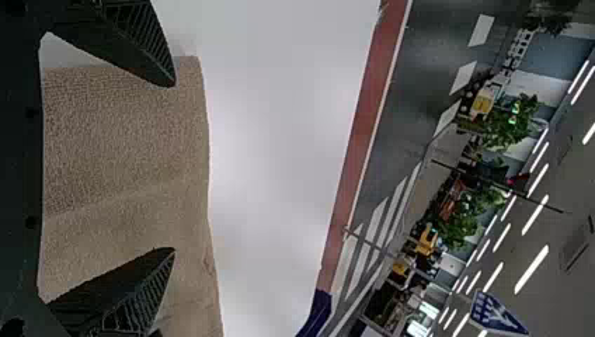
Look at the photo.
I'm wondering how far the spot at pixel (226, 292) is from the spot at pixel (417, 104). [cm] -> 419.8 cm
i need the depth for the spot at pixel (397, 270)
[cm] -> 830.0 cm
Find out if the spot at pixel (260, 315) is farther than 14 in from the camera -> yes
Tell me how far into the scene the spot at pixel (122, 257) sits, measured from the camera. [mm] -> 262 mm
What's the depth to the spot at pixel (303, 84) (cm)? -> 42.6 cm
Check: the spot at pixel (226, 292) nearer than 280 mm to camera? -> no
